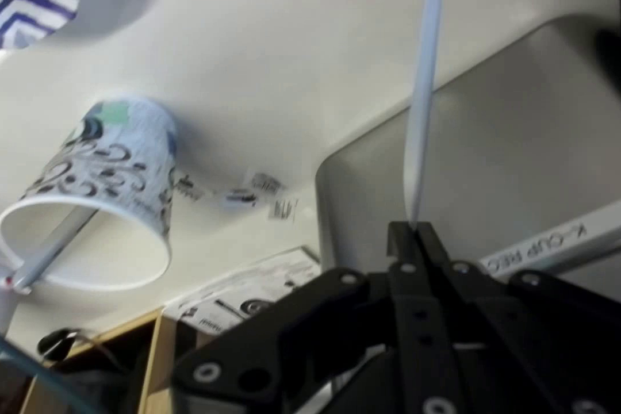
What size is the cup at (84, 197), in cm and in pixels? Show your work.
Physical size ≈ 11.2 cm
Endpoints: (80, 289), (88, 112)
Size in pixels = sqrt((88 - 80)^2 + (289 - 112)^2) = 177 px
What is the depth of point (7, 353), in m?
0.279
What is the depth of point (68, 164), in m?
0.228
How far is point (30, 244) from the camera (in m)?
0.229
